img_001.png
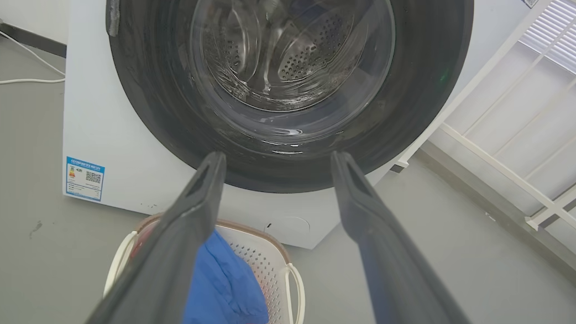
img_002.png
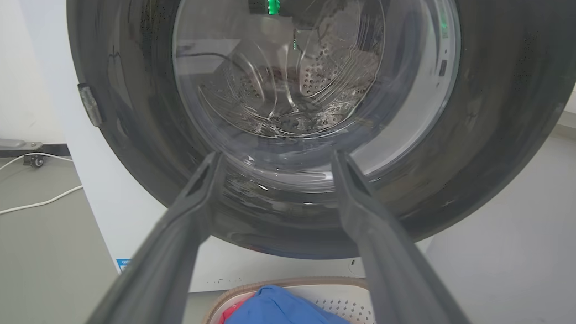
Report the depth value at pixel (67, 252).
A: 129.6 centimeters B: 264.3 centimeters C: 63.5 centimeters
C
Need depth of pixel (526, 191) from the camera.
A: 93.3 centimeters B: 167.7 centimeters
A
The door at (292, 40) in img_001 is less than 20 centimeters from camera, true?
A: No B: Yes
A
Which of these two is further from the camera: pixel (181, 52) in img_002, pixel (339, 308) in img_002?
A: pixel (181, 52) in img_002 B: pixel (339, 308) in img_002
B
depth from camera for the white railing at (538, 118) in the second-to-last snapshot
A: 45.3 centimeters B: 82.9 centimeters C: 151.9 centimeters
C
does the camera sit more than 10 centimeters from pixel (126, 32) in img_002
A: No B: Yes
B
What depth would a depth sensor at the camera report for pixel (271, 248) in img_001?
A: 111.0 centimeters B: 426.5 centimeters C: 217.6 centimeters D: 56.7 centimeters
D
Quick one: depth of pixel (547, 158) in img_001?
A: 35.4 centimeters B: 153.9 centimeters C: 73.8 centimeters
B
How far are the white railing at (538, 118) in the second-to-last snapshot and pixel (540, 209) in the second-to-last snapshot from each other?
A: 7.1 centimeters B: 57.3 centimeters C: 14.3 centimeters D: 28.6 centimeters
B
